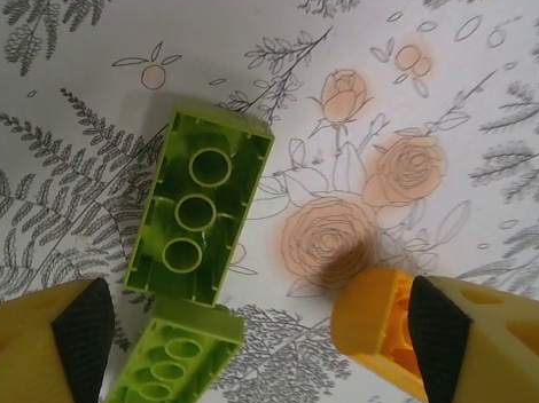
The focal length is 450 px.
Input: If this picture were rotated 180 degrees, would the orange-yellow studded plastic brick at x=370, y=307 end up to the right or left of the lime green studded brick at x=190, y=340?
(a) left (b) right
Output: (a)
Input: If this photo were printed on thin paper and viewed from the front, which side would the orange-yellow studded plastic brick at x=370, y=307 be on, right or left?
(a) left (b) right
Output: (b)
